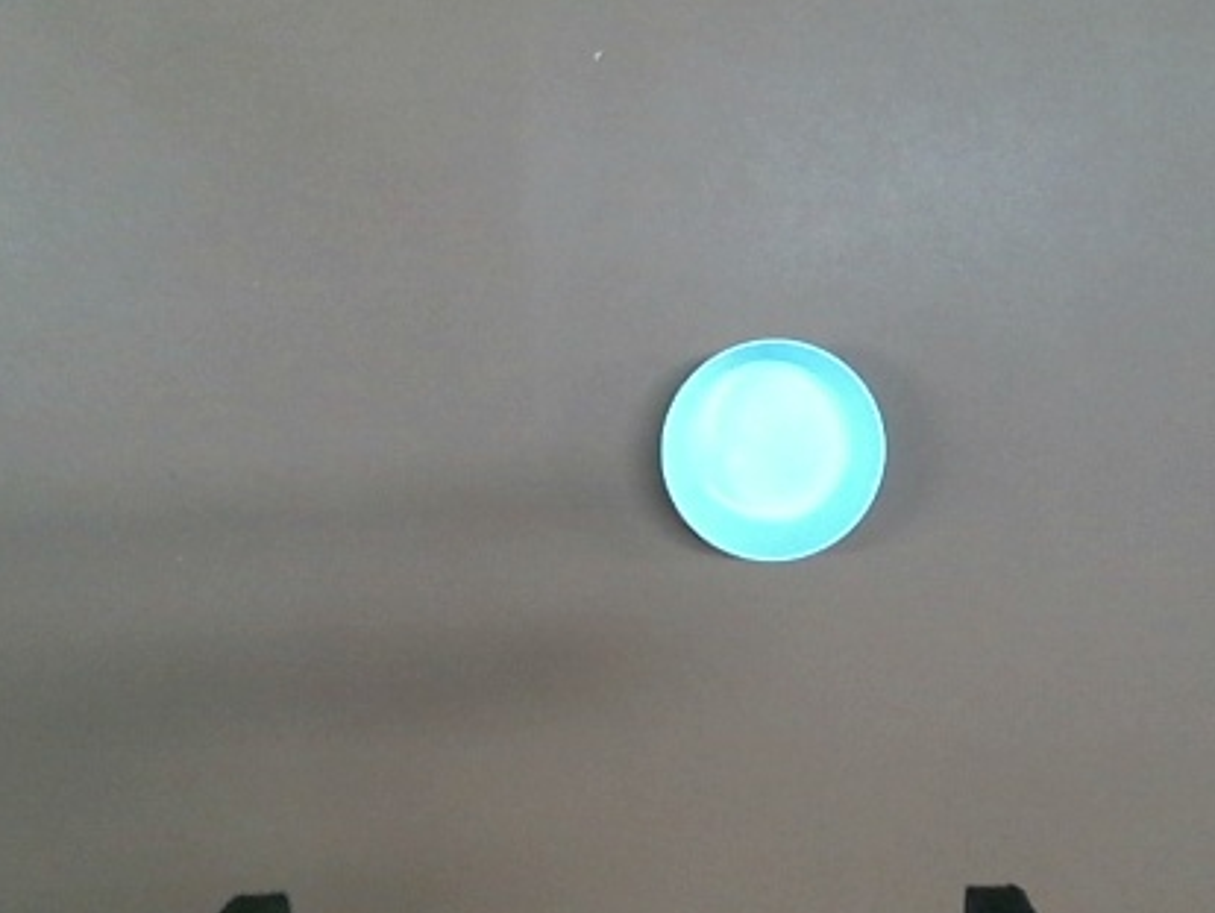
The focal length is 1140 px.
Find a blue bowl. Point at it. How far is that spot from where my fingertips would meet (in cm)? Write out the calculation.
Where the fingertips would meet: pixel (631, 908), depth ~ 16.4 cm
Blue bowl: pixel (773, 444), depth ~ 63.8 cm
Ahead = object depth - fingertip depth = 63.8 - 16.4 = 47.4 cm
Right of the fingertips ~ 4.8 cm
Down from the fingertips ~ -8.8 cm
Straight-line distance = sqrt(ahead**2 + right**2 + down**2) = sqrt(47.4**2 + 4.8**2 + (-8.8)**2) = 48.4 cm
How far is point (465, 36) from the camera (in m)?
0.61
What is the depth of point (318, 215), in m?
0.62
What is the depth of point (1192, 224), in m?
0.62
